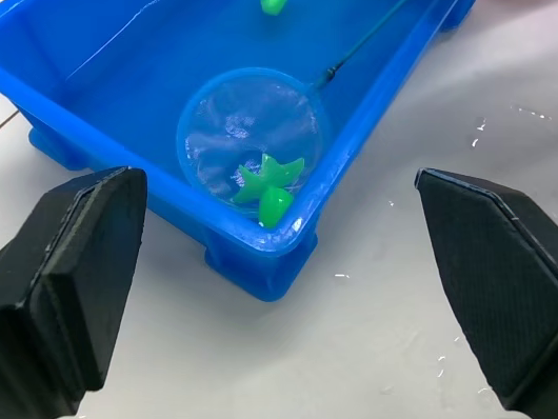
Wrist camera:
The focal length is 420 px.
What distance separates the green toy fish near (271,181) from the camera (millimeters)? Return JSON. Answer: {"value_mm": 224}
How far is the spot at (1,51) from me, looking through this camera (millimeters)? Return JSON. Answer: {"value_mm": 216}
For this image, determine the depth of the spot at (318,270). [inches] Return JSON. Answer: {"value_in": 9.4}
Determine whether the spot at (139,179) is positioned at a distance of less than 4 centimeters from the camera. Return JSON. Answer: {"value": false}
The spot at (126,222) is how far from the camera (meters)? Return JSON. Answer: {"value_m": 0.082}
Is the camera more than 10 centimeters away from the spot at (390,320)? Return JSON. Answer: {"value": true}
